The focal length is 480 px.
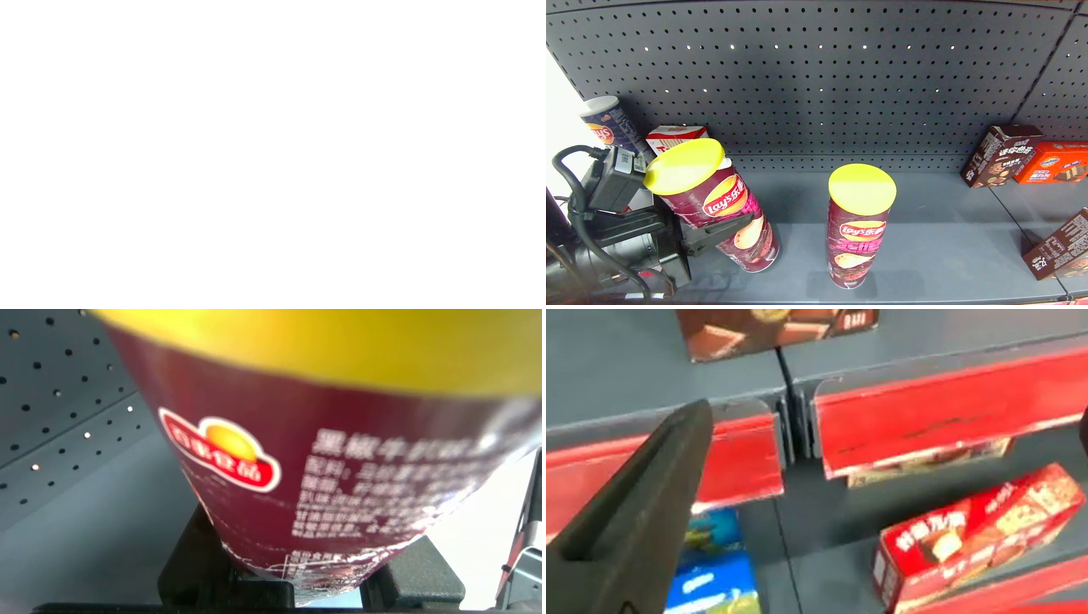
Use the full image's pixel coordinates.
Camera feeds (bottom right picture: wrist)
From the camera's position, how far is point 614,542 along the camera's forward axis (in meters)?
0.082

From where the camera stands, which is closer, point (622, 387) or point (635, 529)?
point (635, 529)

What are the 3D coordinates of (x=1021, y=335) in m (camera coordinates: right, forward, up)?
(0.093, 0.207, 0.057)

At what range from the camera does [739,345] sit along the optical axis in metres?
0.204

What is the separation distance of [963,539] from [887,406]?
21.7cm

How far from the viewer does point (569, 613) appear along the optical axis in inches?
2.74

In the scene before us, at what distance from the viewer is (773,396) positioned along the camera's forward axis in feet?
0.662

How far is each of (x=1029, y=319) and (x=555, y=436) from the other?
0.211m

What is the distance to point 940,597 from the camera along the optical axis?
1.421 feet

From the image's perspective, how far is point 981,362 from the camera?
203 millimetres

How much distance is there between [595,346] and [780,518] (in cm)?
29.0

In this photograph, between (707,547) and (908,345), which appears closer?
(908,345)

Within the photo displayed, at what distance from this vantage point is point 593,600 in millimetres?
71

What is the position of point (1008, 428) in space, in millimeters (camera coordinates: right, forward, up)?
(94, 226, 16)

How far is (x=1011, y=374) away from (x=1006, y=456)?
33.4cm

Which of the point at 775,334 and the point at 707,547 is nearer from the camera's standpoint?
the point at 775,334

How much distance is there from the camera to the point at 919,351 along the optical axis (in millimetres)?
203

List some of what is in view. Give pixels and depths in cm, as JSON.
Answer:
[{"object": "red carton", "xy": [977, 534], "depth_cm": 38.7}]
